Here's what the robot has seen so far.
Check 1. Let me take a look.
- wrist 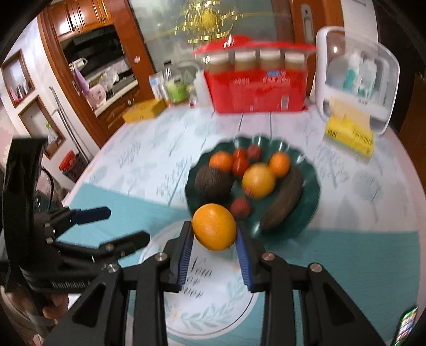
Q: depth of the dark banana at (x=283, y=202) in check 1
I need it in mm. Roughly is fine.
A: 226 millimetres
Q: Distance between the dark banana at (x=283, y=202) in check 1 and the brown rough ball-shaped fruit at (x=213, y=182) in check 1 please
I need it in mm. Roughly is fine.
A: 112 millimetres
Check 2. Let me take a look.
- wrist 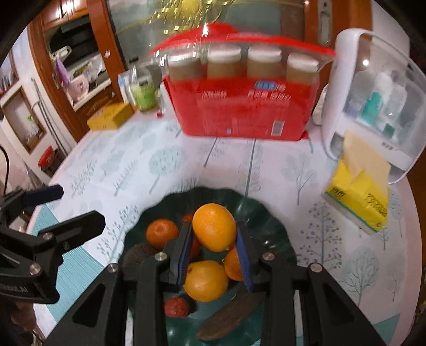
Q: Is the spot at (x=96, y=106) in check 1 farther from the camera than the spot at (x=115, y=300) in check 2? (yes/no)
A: Yes
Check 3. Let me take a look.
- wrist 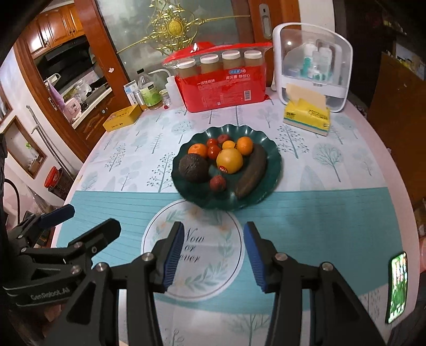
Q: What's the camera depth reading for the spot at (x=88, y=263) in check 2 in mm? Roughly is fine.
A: 208 millimetres
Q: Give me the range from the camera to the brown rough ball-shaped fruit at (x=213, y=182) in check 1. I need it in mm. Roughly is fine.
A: 252 millimetres
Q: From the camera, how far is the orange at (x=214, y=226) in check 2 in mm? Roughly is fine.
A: 109 millimetres
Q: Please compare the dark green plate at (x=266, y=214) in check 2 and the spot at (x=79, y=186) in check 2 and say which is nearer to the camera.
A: The dark green plate at (x=266, y=214) in check 2
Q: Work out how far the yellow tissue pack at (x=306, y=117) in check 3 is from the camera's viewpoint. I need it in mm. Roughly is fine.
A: 360 millimetres
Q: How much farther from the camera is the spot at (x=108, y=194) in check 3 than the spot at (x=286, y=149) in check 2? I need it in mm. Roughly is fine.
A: 87 millimetres
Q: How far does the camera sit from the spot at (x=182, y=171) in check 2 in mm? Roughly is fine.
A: 307 millimetres
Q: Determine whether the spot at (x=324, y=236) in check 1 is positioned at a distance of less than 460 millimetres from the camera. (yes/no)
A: Yes
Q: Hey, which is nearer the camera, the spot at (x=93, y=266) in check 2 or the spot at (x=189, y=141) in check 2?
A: The spot at (x=93, y=266) in check 2
